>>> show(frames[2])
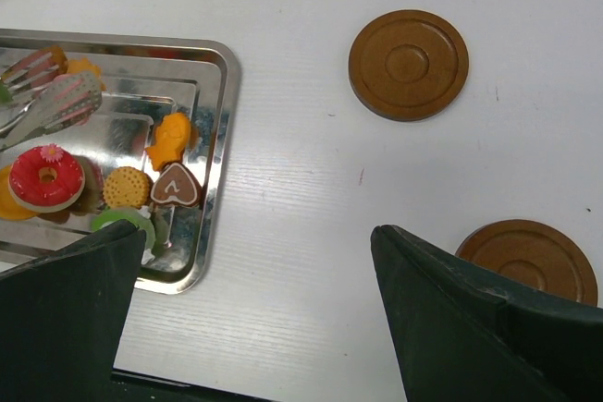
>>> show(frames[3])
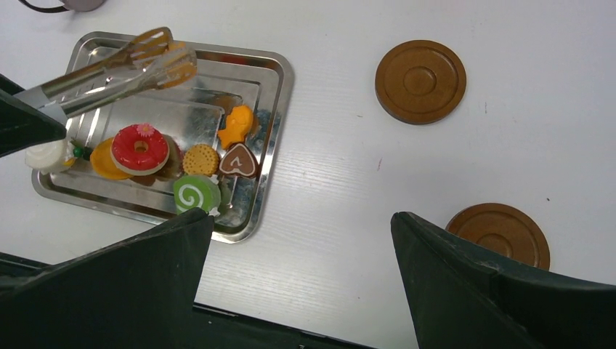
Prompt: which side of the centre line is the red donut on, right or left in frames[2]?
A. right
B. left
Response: B

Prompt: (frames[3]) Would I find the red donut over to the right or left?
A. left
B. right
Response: A

